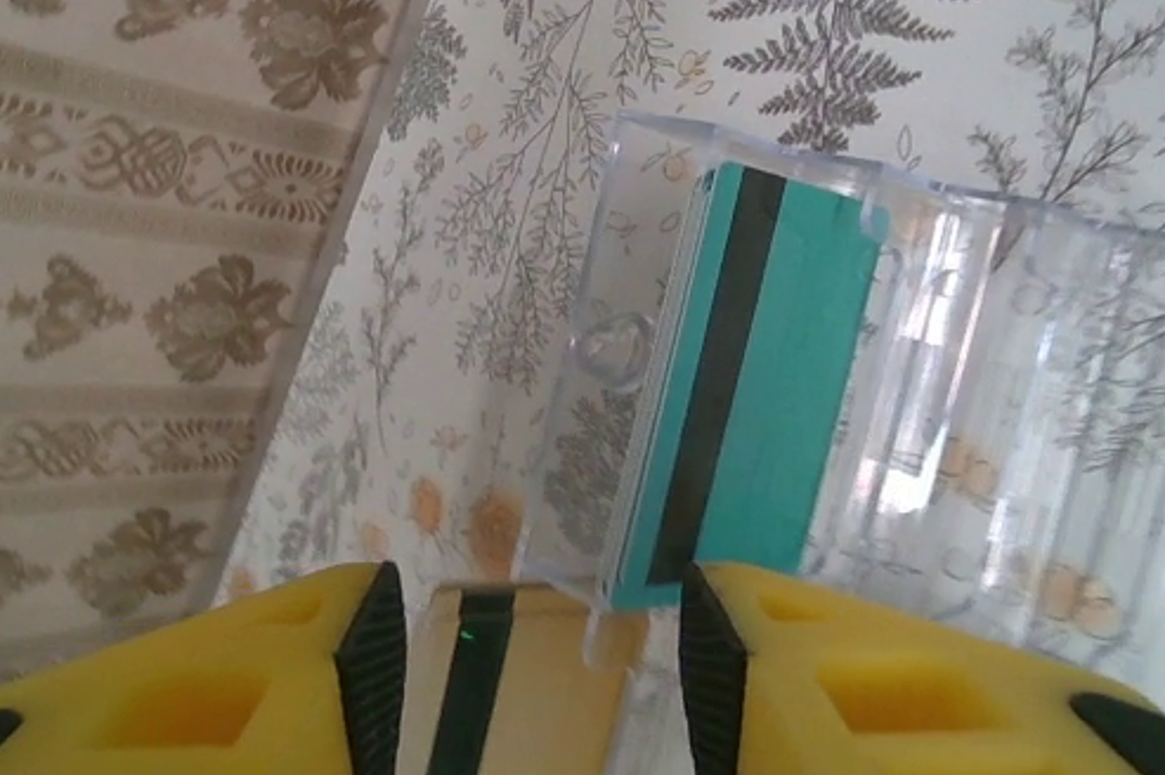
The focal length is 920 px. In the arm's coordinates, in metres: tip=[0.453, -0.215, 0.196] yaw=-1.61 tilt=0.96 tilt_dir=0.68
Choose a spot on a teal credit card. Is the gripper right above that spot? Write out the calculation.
Teal credit card: pixel (759, 324)
Where the gripper would land: (1044, 515)
Gap right in the image ≈ -0.027 m
Gap up in the image ≈ 0.041 m
Image right, in the arm's axes = (cos(yaw), sin(yaw)) = (cos(-1.61), sin(-1.61)) = (-0.039, -0.999)
Image up, in the arm's axes = (-sin(yaw), cos(yaw)) = (0.999, -0.039)
Move = gap right · image right + gap up · image up = -0.027 · (-0.039, -0.999) + 0.041 · (0.999, -0.039) = (0.042, 0.025) m
Target = tip + move = (0.453, -0.215) + (0.042, 0.025) = (0.495, -0.190) m
Distance to move = √(0.042² + 0.025²) = 0.049 m
Lined up (within 0.02 m)? 0.049 ≥ 0.02, so no
